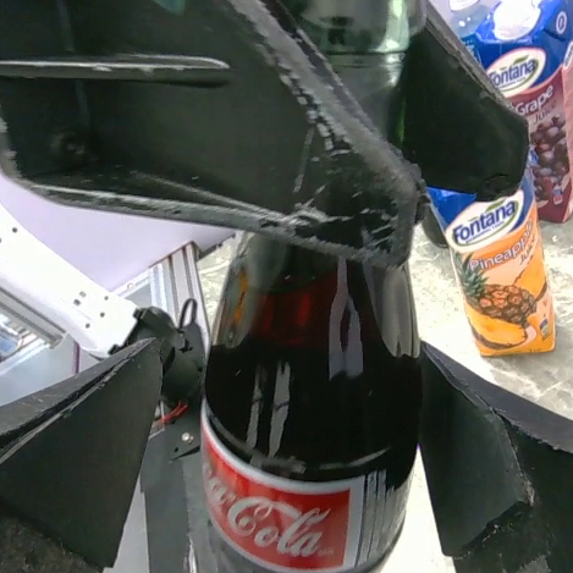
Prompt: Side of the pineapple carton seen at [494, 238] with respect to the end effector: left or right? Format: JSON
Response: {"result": "right"}

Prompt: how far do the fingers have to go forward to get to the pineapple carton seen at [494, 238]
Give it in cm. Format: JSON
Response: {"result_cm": 17}

